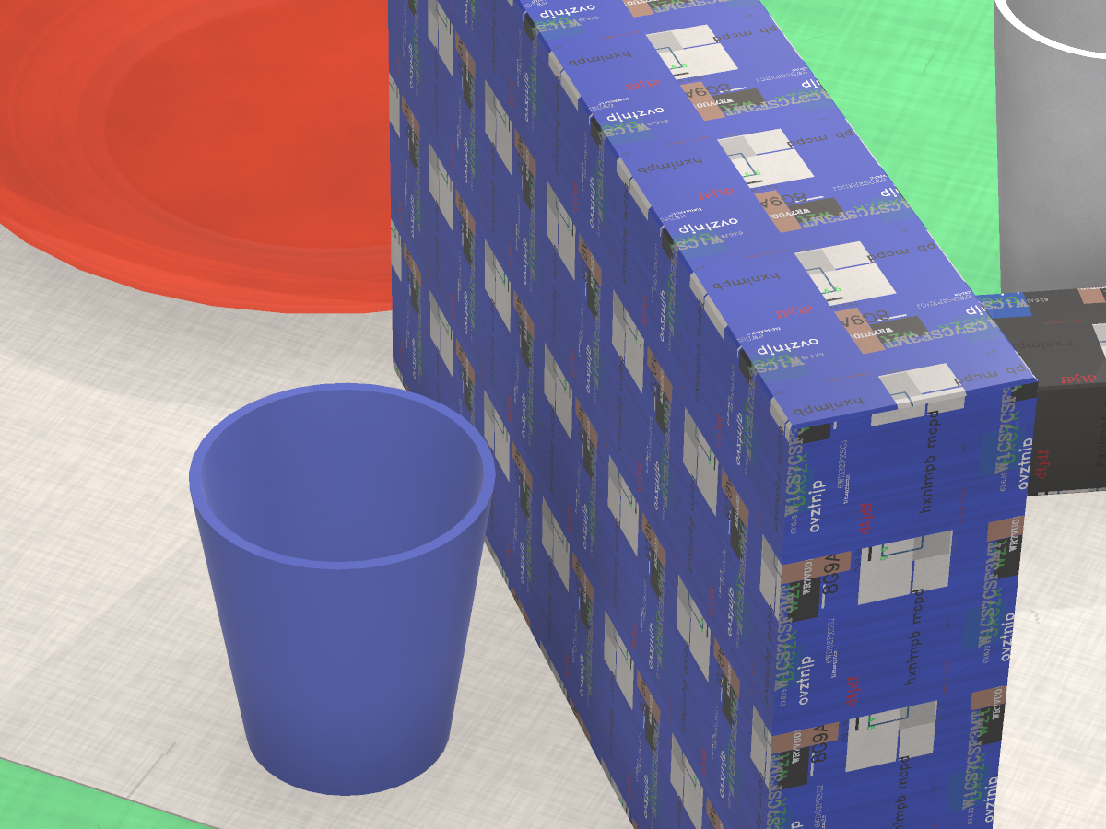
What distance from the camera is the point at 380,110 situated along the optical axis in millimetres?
1339

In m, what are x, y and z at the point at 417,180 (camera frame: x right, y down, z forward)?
(-0.039, -0.067, 1.159)

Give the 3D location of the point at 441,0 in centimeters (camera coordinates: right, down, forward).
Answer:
(-3.0, -11.1, 109.7)

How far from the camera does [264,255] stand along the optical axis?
1.264 m

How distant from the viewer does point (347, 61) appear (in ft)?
4.471

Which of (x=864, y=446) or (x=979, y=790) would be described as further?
(x=979, y=790)

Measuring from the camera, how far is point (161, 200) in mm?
1294

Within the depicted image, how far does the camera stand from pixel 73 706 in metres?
1.104

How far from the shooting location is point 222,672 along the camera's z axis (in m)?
1.116

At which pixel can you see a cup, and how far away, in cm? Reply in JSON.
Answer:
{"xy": [352, 630], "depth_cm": 103.1}

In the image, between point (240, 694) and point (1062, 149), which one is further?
point (1062, 149)

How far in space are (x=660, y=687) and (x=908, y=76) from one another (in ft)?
1.328

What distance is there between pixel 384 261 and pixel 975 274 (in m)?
0.185

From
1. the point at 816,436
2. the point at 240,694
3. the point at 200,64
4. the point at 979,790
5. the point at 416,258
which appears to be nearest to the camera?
the point at 816,436

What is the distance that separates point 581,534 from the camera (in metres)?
1.062

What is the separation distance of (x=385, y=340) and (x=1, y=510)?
0.451 feet

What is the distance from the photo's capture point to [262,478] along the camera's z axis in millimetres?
1079

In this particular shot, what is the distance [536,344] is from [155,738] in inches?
5.86
